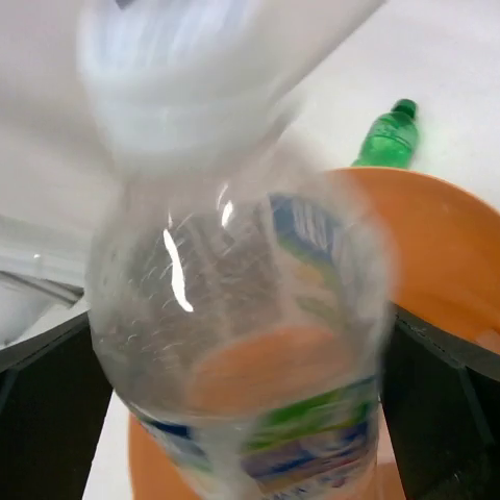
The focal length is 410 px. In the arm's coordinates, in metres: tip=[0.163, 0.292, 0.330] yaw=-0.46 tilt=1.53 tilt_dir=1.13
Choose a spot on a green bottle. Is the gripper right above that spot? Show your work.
Green bottle: at (390, 145)
Spot straight below the gripper: (441, 452)
Gap right in the picture ≈ 0.041 m, ignoring height (the point only appears left of the landing spot because of the viewpoint)
Gap up in the picture ≈ 0.321 m
Picture right, in the arm's axes = (cos(yaw), sin(yaw)) = (cos(-0.46), sin(-0.46)) = (0.896, -0.444)
Picture up, in the arm's axes = (-sin(yaw), cos(yaw)) = (0.444, 0.896)
Move = gap right · picture right + gap up · picture up = 0.041 · (0.896, -0.444) + 0.321 · (0.444, 0.896) = (0.179, 0.269) m
New position = tip + move = (0.163, 0.292) + (0.179, 0.269) = (0.342, 0.561) m
Length of the move = √(0.179² + 0.269²) = 0.323 m
Lined up (within 0.02 m)? 0.323 ≥ 0.02, so no
